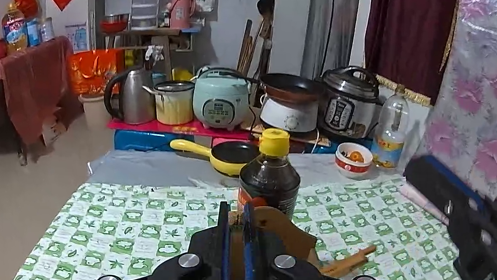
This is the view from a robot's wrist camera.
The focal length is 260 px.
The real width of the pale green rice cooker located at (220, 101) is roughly 21.5 centimetres.
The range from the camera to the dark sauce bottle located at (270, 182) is 29.3 centimetres.
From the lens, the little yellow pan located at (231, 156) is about 73.7 centimetres away.
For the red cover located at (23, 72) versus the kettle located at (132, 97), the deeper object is the red cover.
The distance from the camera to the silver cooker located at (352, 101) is 90.2 centimetres.
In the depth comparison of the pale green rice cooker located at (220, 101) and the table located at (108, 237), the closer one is the table.
